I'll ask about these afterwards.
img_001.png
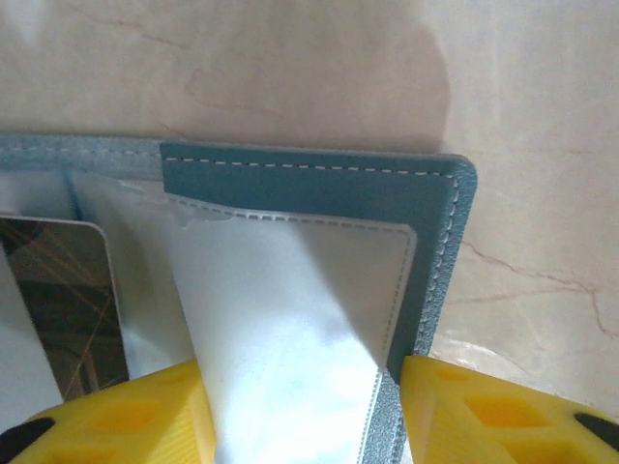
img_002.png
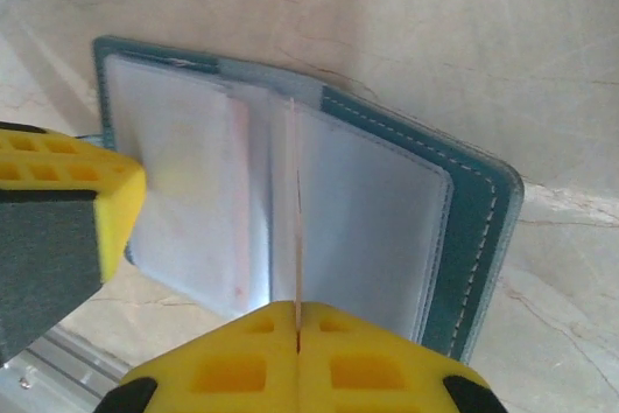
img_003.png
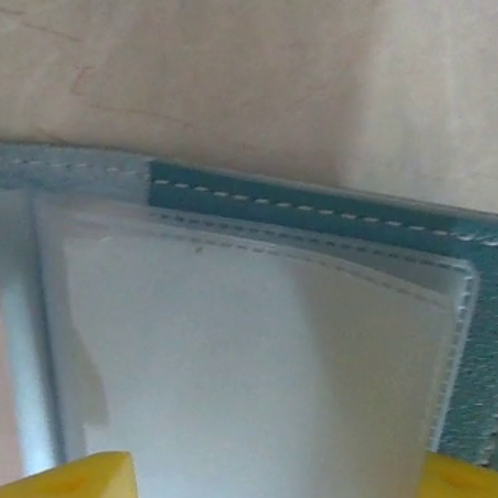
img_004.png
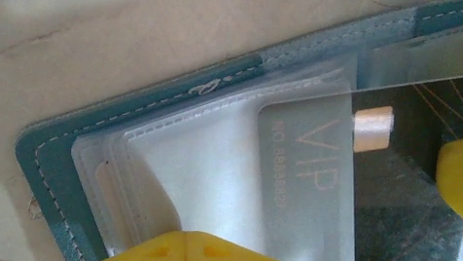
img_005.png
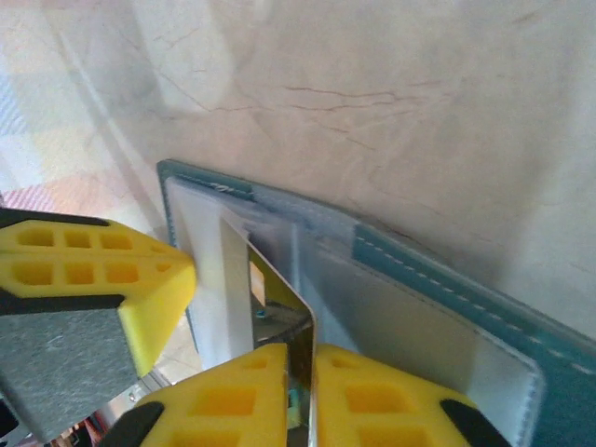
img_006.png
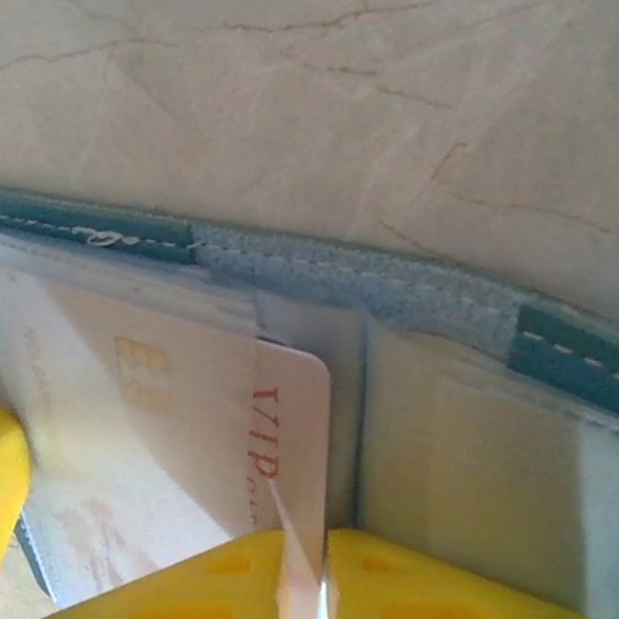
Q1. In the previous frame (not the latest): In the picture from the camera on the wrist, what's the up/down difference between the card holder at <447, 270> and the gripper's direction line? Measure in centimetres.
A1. up by 2.9 cm

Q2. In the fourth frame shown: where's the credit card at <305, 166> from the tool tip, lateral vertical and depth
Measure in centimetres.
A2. right by 3.0 cm, up by 1.8 cm, forward by 1.0 cm

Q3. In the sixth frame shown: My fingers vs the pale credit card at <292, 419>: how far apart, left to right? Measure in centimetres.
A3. left by 0.2 cm

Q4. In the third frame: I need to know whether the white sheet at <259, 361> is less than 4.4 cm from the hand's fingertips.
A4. yes

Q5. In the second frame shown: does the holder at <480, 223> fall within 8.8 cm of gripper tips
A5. yes

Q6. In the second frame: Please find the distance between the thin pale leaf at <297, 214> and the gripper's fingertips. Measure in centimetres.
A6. about 5.6 cm

